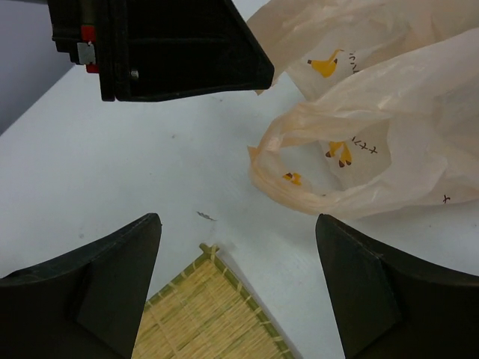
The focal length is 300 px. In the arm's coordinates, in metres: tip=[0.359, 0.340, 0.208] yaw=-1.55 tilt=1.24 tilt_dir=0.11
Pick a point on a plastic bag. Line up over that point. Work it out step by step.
Plastic bag: pixel (394, 129)
Where the gripper would land: (284, 259)
Error right in the image ≈ 0.090 m
Error up in the image ≈ 0.059 m
Image right, in the arm's axes = (cos(yaw), sin(yaw)) = (cos(-1.55), sin(-1.55)) = (0.021, -1.000)
Image up, in the arm's axes = (-sin(yaw), cos(yaw)) = (1.000, 0.021)
Move = error right * image right + error up * image up = 0.090 * (0.021, -1.000) + 0.059 * (1.000, 0.021) = (0.061, -0.089) m
Goal = tip + move = (0.359, 0.340) + (0.061, -0.089) = (0.420, 0.251) m
Length of the move = sqrt(0.061^2 + (-0.089)^2) = 0.108 m
Lined up already (within 0.02 m)? 0.108 >= 0.02, so no
